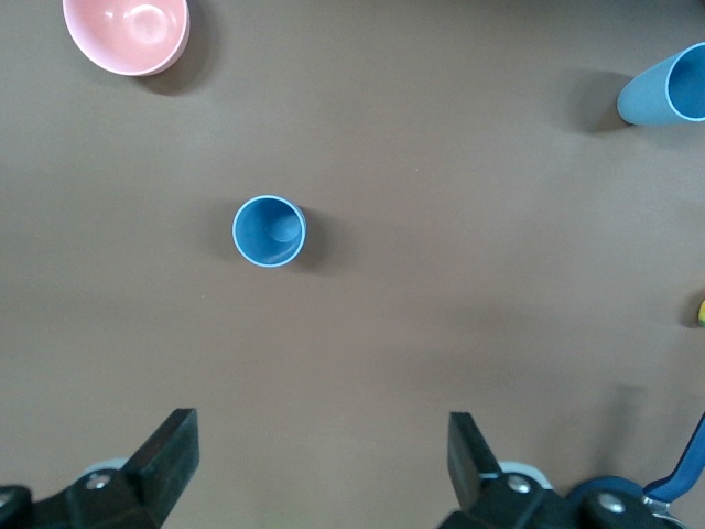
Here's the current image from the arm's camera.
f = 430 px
[request] Locate a pink bowl and estimate the distance from the camera (centimeters). It may not be in the frame, in which case answer 'n/a'.
[reply] x=125, y=34, 51.3 centimeters
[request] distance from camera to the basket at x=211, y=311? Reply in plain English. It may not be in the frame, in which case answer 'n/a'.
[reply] n/a
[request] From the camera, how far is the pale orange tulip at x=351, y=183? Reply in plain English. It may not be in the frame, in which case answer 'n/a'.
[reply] n/a
